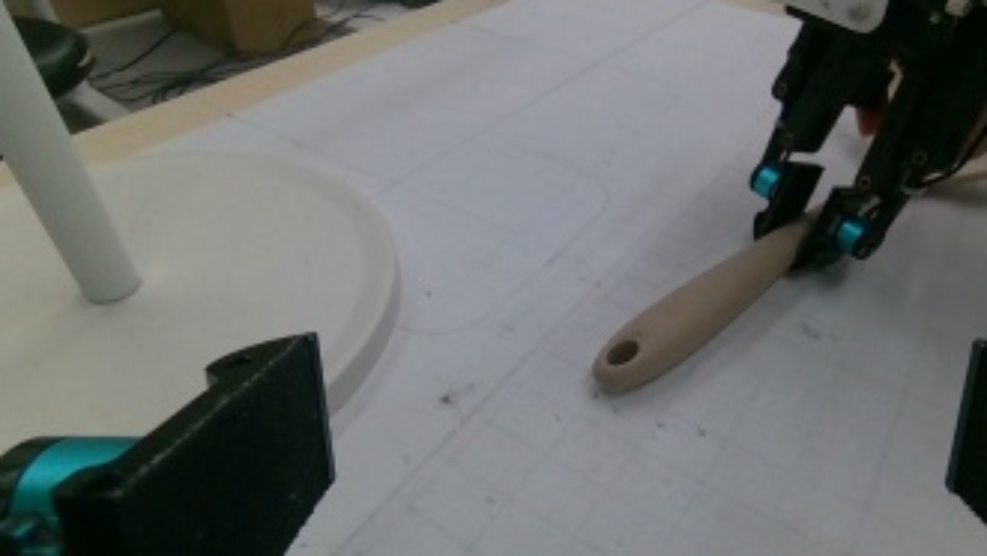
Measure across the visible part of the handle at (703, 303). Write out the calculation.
Real size ≈ 2.2 cm
Edge pixels: (687, 282), (722, 327)
Apparent size = √((722 − 687)² + (327 − 282)²) = 57 px
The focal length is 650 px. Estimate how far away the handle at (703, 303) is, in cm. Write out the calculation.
Depth = focal length × real size / apparent size = 650 × 2.2 / 57 = 25.1 cm
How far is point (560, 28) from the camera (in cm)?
50.9
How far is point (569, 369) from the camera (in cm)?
24.3
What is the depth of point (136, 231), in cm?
27.2
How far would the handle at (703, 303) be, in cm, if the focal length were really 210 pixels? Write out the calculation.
Depth = focal length × real size / apparent size = 210 × 2.2 / 57 = 8.1 cm
